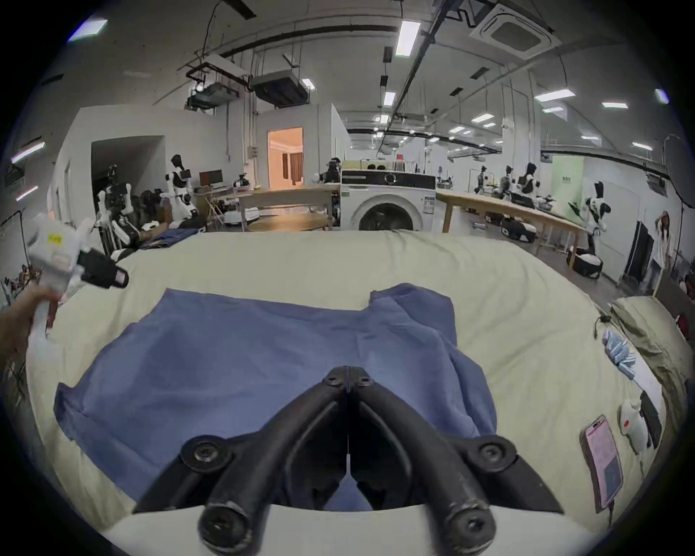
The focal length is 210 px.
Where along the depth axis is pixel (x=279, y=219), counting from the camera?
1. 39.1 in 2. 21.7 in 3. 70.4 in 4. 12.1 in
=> 3
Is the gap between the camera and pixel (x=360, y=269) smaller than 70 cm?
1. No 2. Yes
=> 2
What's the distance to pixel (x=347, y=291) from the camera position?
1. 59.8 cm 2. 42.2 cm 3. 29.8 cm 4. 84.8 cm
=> 2
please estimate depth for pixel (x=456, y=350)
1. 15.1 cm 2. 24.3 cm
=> 2
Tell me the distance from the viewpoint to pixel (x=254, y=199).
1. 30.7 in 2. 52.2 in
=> 2
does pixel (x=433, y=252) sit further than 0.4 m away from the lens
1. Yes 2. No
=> 1
